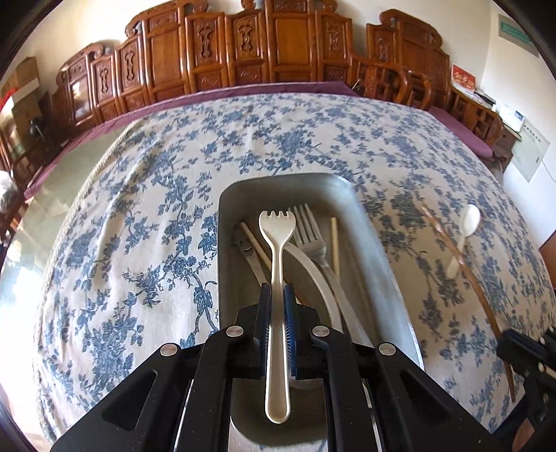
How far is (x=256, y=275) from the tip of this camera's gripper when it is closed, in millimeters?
67

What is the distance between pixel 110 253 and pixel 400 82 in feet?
3.121

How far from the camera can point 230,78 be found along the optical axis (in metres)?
0.910

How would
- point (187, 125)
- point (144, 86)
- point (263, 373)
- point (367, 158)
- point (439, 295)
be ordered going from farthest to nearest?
point (144, 86) > point (187, 125) > point (367, 158) > point (439, 295) > point (263, 373)

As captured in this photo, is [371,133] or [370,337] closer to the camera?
[370,337]

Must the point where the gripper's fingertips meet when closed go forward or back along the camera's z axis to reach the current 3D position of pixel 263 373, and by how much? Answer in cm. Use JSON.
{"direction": "back", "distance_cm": 6.4}

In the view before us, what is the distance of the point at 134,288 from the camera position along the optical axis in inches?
7.21

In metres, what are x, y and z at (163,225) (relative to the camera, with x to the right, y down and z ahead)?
(-0.138, -0.014, 0.233)

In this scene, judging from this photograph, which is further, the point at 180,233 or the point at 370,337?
the point at 180,233

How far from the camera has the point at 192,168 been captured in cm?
29.0

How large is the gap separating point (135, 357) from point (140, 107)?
4.483 ft

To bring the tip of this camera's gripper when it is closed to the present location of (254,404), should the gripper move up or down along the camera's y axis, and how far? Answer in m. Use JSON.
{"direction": "down", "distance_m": 0.095}

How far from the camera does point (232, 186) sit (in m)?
0.187

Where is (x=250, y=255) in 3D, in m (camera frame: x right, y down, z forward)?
(-0.027, 0.019, 0.207)

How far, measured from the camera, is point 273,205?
0.714ft

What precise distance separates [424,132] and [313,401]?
60.0 cm

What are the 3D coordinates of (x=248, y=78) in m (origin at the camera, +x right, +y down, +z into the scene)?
(-0.160, -0.863, 0.927)

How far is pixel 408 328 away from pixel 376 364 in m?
0.075

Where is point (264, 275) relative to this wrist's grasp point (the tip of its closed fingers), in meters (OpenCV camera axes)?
(-0.012, 0.001, 0.064)

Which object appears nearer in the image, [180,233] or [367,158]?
[180,233]

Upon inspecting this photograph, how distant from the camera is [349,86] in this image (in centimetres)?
92.9

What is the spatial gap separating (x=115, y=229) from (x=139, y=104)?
1200 millimetres

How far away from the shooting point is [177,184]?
0.276 metres

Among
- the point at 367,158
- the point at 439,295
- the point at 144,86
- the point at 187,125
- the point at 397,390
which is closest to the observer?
the point at 397,390

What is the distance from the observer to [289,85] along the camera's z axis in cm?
89.5

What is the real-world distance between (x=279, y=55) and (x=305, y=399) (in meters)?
1.312

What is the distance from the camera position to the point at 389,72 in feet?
1.935
